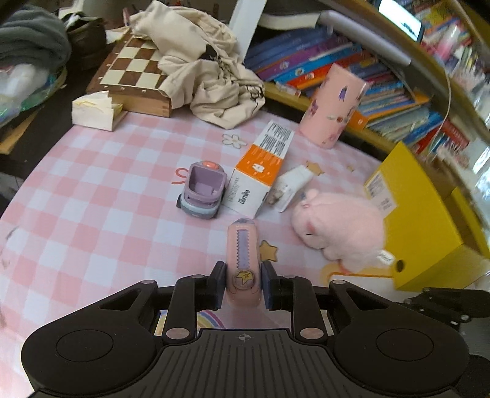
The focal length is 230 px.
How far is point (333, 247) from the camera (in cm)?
22.8
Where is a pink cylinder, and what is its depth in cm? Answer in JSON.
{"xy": [337, 97], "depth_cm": 35.7}
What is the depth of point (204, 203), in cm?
21.8
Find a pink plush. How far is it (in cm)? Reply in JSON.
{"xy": [344, 226], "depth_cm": 21.1}
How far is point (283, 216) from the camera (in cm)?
27.4
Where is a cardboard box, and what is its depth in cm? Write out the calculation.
Location: (256, 171)
Edges: (241, 159), (276, 176)
Apparent size = √((276 - 241)² + (176 - 159)²) = 39 px
Real size ≈ 4.0 cm
Depth = focal length × real size / apparent size = 230 × 4.0 / 39 = 23.6 cm
